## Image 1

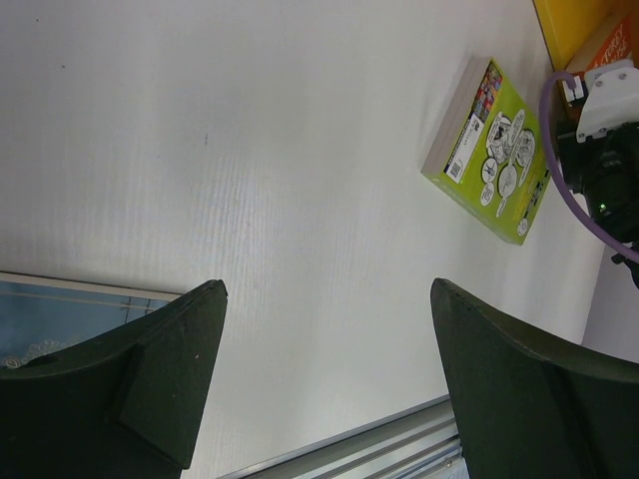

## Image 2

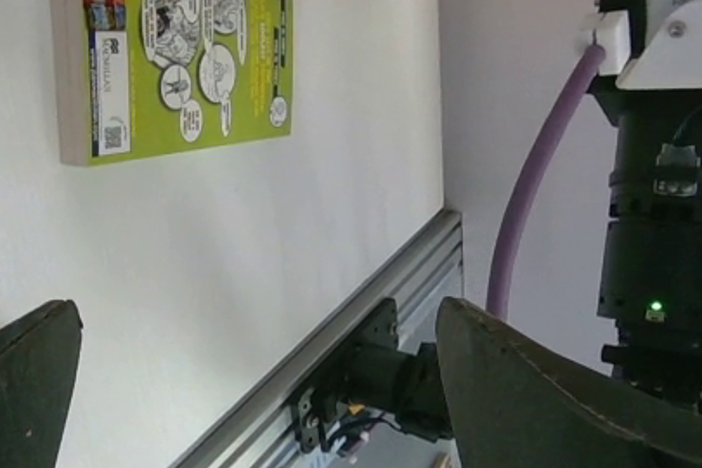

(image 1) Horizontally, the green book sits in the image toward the right.
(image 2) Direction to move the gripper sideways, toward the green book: left.
